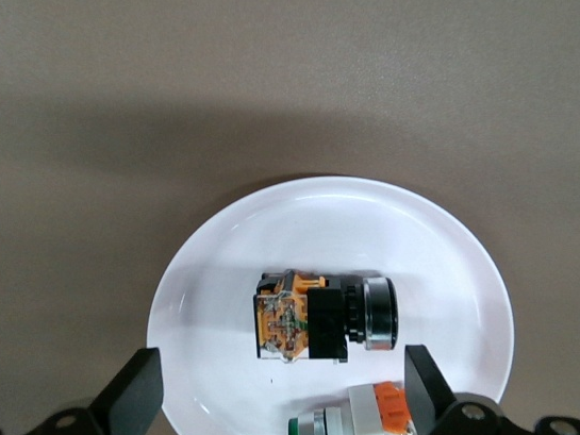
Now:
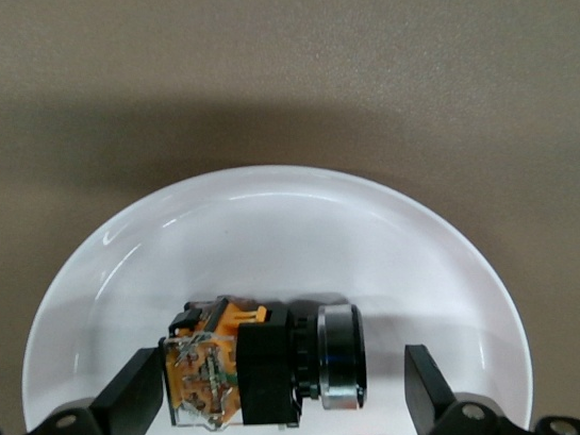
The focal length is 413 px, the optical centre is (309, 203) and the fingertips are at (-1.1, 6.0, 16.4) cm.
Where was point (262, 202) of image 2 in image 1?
[321, 202]
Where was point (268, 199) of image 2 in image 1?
[326, 199]
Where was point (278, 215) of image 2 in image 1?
[333, 211]
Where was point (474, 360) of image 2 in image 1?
[472, 322]
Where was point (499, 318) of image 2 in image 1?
[492, 294]
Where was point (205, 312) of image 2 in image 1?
[278, 279]
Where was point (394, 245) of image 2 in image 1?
[417, 236]
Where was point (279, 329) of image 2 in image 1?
[338, 291]
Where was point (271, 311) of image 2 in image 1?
[328, 280]
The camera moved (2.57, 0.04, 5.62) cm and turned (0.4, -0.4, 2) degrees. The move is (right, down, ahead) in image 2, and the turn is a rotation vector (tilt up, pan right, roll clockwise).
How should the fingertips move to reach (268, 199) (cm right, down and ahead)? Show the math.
Match in image 1: (326, 199)
Lens distortion: small
Without the rotation = (326, 199) rotated by (-0.4, 0.4, -2) degrees = (329, 201)
Parallax in x = 329 − 268 = 61 px
Pixels from centre = 329 − 309 = 20 px
Depth = (focal length × move right − pixels from centre × move ahead) / parallax = (413 × 2.57 − 20 × 5.62) / 61 = (1061.41 − 112.4) / 61 = 949.01 / 61 = 15.6 cm
Right of the camera = (x − centre x) × depth / focal length = (268 − 309) × 15.6 / 413 = -1.5 cm
Down from the camera = (y − centre y) × depth / focal length = (199 − 203) × 15.6 / 413 = -0.2 cm
From the fingertips = (right, down, depth) − fingertips = (-1.5, -0.2, 15.6) − (-1.1, 6.0, 16.4) = (-0.4, -6.2, -0.8) cm
Would closing now pinch that exact spot? no
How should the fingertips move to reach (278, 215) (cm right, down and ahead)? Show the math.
Match in image 1: (333, 211)
Lens distortion: small
Without the rotation = (333, 211) rotated by (-0.4, 0.4, -2) degrees = (336, 213)
Parallax in x = 336 − 278 = 58 px
Pixels from centre = 336 − 309 = 27 px
Depth = (focal length × move right − pixels from centre × move ahead) / parallax = (413 × 2.57 − 27 × 5.62) / 58 = (1061.41 − 151.74) / 58 = 909.67 / 58 = 15.7 cm
Right of the camera = (x − centre x) × depth / focal length = (278 − 309) × 15.7 / 413 = -1.2 cm
Down from the camera = (y − centre y) × depth / focal length = (215 − 203) × 15.7 / 413 = 0.5 cm
From the fingertips = (right, down, depth) − fingertips = (-1.2, 0.5, 15.7) − (-1.1, 6.0, 16.4) = (-0.1, -5.5, -0.7) cm
Would closing now pinch that exact spot? no
